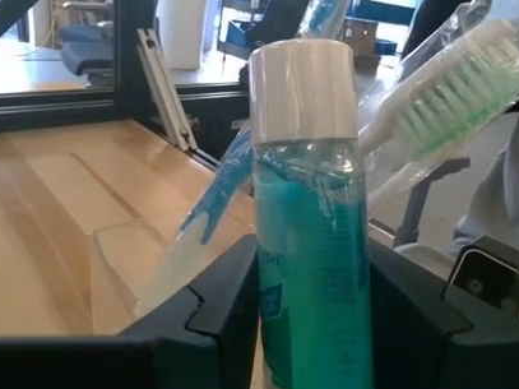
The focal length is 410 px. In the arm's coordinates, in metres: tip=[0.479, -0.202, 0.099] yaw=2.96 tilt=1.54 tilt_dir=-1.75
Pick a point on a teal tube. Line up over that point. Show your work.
Teal tube: pixel (306, 194)
Going straight down, the gripper lands at: (307, 244)
Offset right in the image ≈ -0.006 m
Offset up in the image ≈ -0.021 m (measured in the arm's xy plane; from this camera angle, the point appears above the landing spot)
Image right, in the arm's axes = (cos(yaw), sin(yaw)) = (cos(2.96), sin(2.96)) = (-0.984, 0.181)
Image up, in the arm's axes = (-sin(yaw), cos(yaw)) = (-0.181, -0.984)
Move = offset right × image right + offset up × image up = -0.006 × (-0.984, 0.181) + (-0.021) × (-0.181, -0.984) = (0.010, 0.020) m
New position = tip + move = (0.479, -0.202) + (0.010, 0.020) = (0.489, -0.182) m
Length of the move = √(0.010² + 0.020²) = 0.022 m
Lined up before moving (within 0.02 m)? 0.022 ≥ 0.02, so no
